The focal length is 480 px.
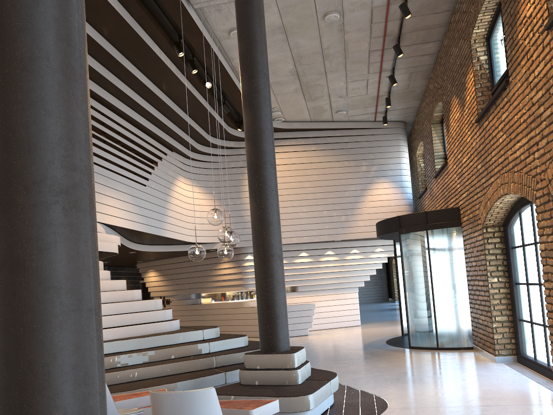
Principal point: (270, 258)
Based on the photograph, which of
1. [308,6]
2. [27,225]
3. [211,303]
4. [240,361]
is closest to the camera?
[27,225]

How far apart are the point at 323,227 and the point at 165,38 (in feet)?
23.6

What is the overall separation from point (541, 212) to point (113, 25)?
6.69 m

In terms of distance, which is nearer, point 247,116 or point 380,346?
point 247,116

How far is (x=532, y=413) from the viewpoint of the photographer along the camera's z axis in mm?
4901

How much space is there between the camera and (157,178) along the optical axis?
1127cm

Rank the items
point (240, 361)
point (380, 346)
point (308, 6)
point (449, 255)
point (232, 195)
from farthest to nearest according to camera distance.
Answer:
point (232, 195) > point (380, 346) > point (449, 255) > point (308, 6) > point (240, 361)

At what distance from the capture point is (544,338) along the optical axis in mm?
6576

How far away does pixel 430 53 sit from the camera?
395 inches

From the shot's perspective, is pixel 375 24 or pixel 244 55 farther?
pixel 375 24

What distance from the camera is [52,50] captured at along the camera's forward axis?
1.58 m

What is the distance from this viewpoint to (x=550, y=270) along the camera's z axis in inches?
215

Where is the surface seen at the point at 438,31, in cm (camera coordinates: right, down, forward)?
(322, -437, 916)

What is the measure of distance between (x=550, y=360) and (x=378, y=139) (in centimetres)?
918

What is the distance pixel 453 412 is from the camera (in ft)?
16.9

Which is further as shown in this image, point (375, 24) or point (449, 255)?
point (449, 255)

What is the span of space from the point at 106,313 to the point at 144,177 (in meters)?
4.50

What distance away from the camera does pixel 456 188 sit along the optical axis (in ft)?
31.1

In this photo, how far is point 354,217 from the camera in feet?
46.0

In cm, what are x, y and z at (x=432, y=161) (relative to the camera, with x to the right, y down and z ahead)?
(403, -243, 1186)

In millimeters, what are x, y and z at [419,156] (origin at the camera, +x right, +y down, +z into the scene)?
(4559, -3134, 14630)

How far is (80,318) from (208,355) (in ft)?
18.8

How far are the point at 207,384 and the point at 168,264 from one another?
10.4 m
